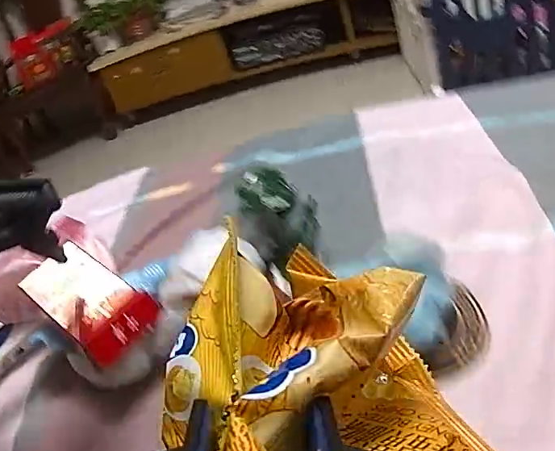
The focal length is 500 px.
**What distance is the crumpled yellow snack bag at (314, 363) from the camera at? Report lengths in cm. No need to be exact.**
It's 11 cm away.

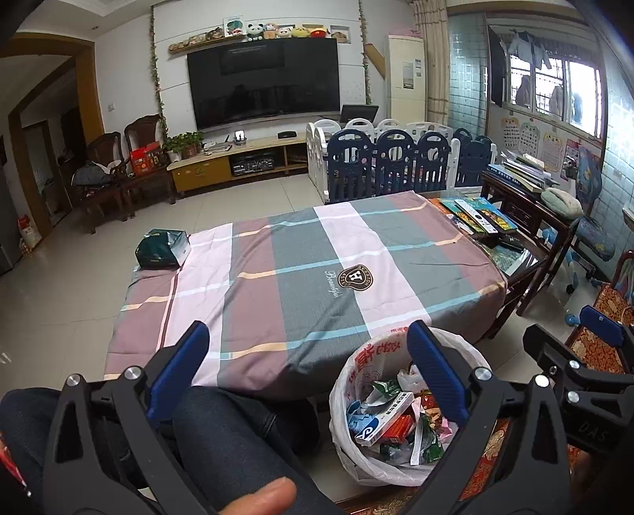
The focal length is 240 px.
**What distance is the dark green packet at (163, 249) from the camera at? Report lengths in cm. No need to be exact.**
It's 58 cm away.

